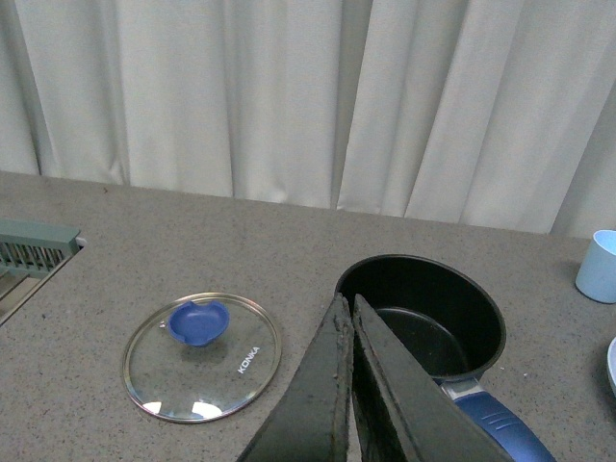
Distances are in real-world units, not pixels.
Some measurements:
est. distance the spot at pixel (320, 281) to the spot at pixel (496, 316): 23.1 cm
which nearer the spot at pixel (319, 162) vs the spot at pixel (70, 389): the spot at pixel (70, 389)
the spot at pixel (78, 168) depth from viewpoint: 72.8 cm
the spot at pixel (550, 173) vs the spot at pixel (320, 281) closest: the spot at pixel (320, 281)
